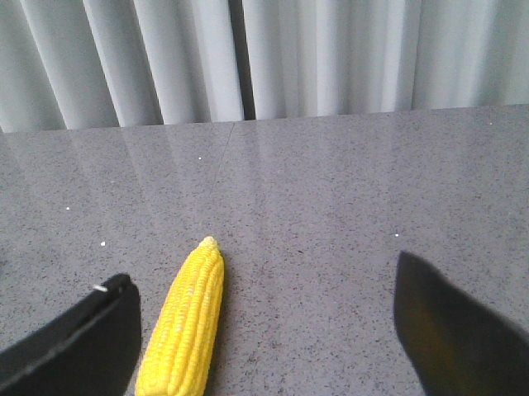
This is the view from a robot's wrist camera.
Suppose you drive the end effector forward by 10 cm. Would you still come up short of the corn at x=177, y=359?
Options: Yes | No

Yes

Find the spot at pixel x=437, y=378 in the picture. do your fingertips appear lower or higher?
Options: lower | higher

higher

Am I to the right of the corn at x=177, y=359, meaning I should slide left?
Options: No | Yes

Yes

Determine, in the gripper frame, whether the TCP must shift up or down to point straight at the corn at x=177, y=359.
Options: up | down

down

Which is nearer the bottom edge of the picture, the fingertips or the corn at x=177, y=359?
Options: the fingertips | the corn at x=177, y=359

the corn at x=177, y=359

